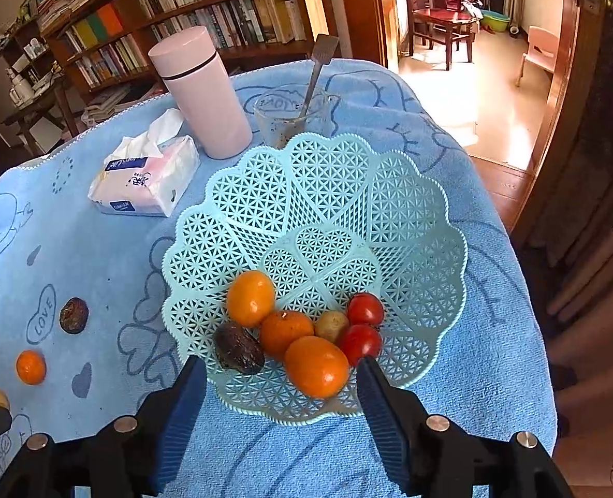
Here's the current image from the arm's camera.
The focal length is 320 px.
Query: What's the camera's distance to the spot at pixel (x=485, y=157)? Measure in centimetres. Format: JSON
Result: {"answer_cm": 137.4}
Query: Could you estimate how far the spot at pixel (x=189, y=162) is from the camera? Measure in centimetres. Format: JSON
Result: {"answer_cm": 34.3}
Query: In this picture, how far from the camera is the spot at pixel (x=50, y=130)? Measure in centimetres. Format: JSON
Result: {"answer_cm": 217.3}
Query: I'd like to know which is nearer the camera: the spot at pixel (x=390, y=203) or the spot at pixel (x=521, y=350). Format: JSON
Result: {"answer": "spot at pixel (x=521, y=350)"}
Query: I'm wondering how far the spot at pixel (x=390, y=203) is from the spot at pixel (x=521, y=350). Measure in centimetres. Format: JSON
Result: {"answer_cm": 15.0}
